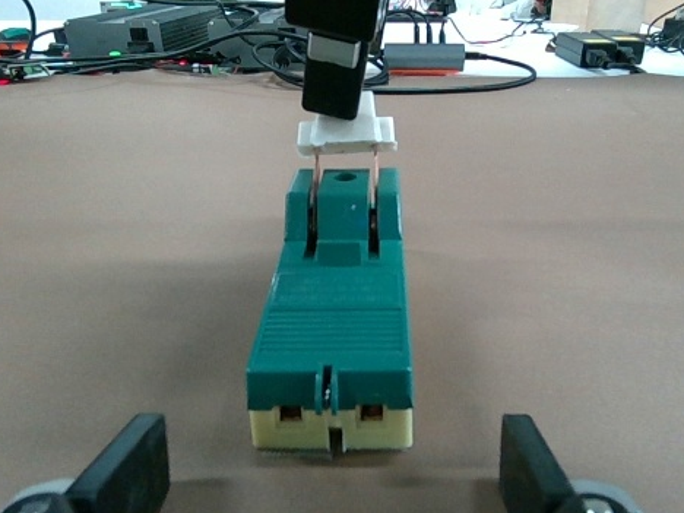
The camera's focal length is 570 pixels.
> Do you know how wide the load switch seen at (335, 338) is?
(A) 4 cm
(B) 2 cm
A
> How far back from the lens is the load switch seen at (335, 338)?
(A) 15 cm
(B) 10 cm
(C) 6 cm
A
